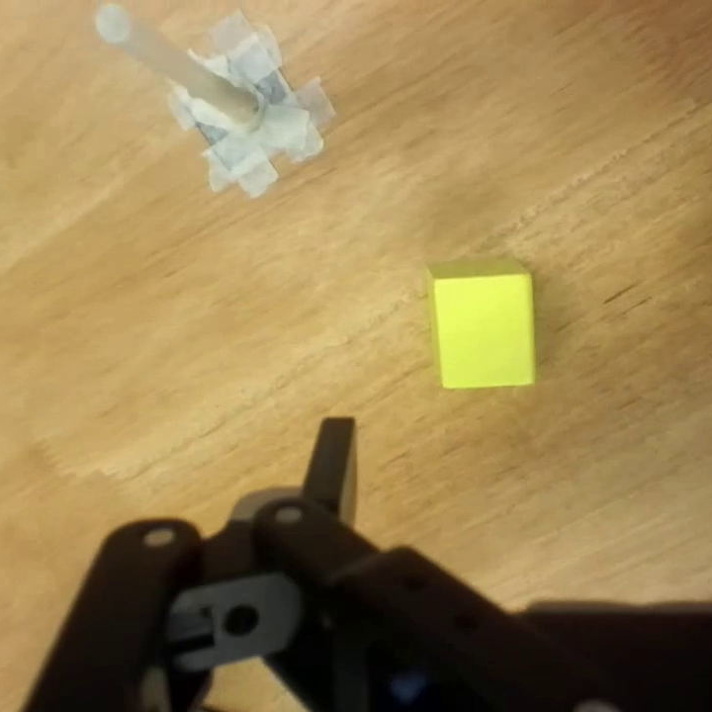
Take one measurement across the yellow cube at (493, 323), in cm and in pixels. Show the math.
Physical size ~ 2.9 cm
Opposite edges: (434, 326), (534, 321)
Size in the image = sqrt((534 - 434)**2 + (326 - 321)**2) = 100 px
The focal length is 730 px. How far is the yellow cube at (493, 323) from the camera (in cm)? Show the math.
Distance from the camera = focal length * physical size / size in the image = 730 * 2.9 / 100 = 21.2 cm
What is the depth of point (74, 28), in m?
0.23
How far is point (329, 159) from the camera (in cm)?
23.0
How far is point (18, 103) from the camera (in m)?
0.24
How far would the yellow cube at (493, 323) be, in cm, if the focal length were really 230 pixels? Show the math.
Distance from the camera = focal length * physical size / size in the image = 230 * 2.9 / 100 = 6.7 cm
